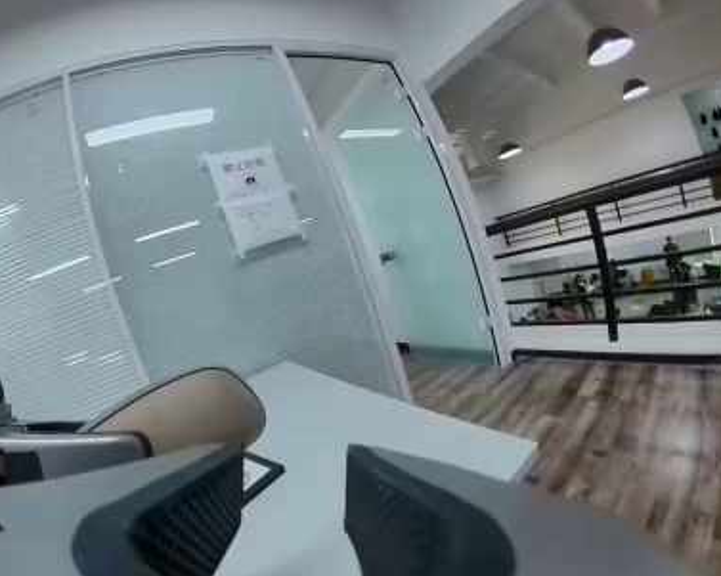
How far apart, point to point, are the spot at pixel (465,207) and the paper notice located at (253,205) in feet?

4.7 ft.

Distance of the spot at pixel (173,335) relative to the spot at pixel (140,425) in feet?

3.3 ft.

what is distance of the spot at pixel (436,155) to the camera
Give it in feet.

6.4 ft.

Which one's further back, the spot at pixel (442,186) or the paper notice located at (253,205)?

The spot at pixel (442,186).

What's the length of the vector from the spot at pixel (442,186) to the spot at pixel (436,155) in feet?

0.7 ft.

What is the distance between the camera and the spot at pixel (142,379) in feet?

2.8 ft.

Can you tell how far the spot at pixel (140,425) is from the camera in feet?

0.4 ft.

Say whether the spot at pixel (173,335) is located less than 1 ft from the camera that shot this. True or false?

False.

